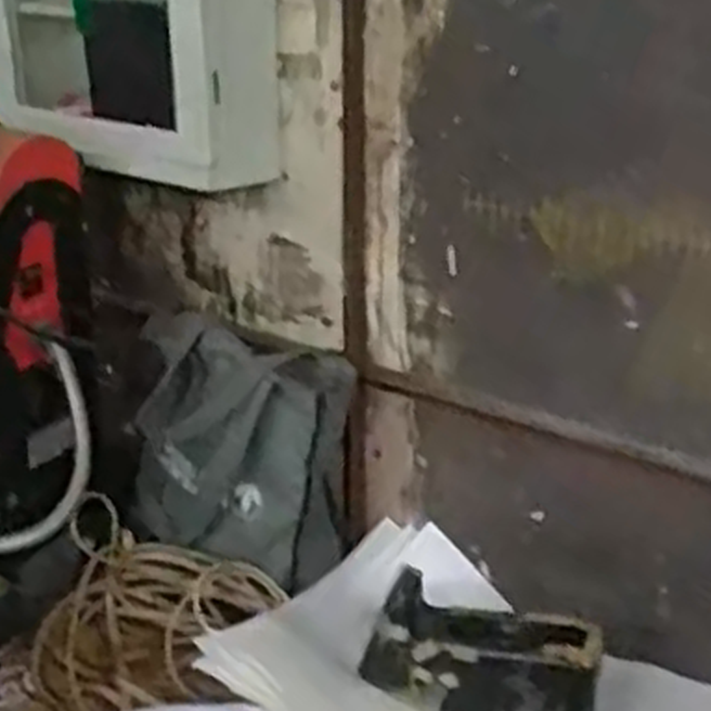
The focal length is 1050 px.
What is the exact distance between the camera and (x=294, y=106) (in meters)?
1.011

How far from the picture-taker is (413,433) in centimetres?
112.8

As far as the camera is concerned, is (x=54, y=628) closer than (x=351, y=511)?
Yes

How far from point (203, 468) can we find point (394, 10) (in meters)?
0.472

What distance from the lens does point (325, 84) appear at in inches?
38.82

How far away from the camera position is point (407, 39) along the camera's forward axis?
0.917 m

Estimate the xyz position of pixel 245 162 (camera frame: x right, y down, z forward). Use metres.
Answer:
(-0.106, -0.187, 1.010)

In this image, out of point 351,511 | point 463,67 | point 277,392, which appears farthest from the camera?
point 351,511

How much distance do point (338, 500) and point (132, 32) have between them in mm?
536

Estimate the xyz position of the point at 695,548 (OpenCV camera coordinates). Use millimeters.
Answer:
(311, 176, 1003)

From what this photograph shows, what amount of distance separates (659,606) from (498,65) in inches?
21.40

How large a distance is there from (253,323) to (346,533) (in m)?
0.253

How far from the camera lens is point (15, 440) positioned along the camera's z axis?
1029 mm

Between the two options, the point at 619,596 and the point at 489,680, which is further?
the point at 619,596

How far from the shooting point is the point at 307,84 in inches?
39.31

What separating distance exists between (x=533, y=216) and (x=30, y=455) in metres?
0.534

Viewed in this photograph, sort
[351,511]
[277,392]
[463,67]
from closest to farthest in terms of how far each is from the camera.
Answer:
[463,67] < [277,392] < [351,511]

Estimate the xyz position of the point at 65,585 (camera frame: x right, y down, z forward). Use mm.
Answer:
(-294, 233, 1075)

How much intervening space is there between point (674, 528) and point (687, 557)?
0.035 metres

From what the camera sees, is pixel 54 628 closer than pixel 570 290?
No

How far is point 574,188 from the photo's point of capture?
88.9 centimetres

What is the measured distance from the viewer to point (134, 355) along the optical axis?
1.254 m

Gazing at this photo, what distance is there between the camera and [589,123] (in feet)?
2.855
